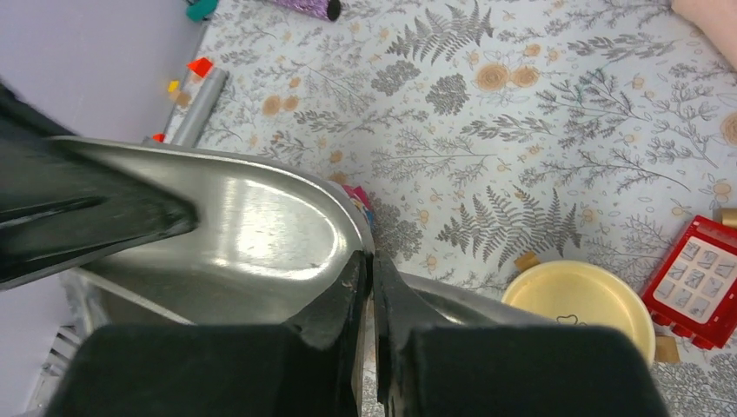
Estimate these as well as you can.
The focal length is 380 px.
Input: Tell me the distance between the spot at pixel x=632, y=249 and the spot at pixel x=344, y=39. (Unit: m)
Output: 0.502 m
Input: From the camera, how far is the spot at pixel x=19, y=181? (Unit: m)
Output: 0.136 m
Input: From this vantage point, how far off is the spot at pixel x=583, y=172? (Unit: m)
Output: 0.414 m
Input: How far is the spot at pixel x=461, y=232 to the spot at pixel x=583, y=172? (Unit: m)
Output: 0.149 m
